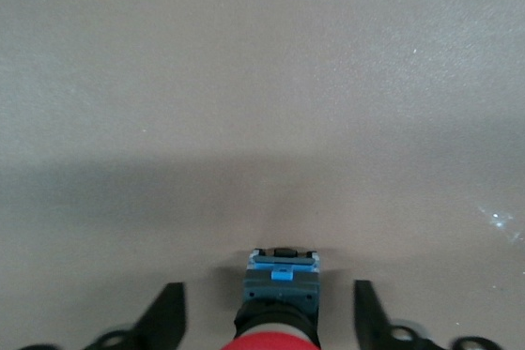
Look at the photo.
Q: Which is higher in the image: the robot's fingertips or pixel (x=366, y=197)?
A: pixel (x=366, y=197)
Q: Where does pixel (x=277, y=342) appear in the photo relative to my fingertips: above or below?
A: below
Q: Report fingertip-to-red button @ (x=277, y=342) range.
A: 2.7 in
